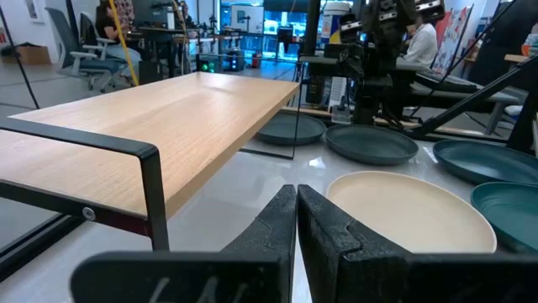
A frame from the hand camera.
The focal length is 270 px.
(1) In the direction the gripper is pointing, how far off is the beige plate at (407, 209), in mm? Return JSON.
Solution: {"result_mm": 241}
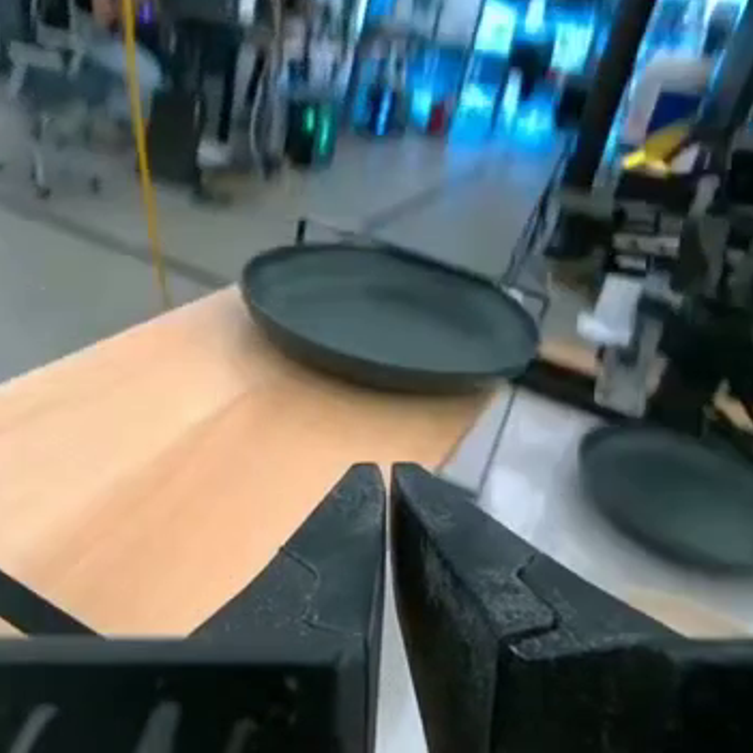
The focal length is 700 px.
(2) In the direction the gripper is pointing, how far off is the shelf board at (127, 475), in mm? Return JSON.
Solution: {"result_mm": 156}
